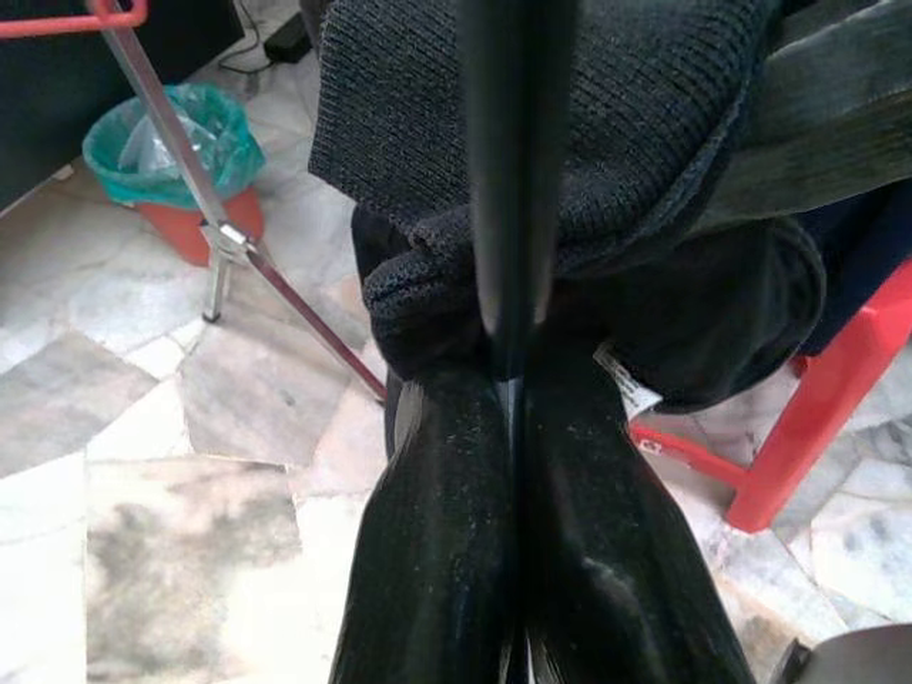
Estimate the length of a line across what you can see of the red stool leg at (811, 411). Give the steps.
Physical size ≈ 6.1 cm
Endpoints: (793, 398), (837, 431)
Size in pixels = √((837 − 793)² + (431 − 398)²) = 55 px
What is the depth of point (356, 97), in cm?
8.7
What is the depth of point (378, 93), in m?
0.086
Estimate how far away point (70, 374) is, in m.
0.952
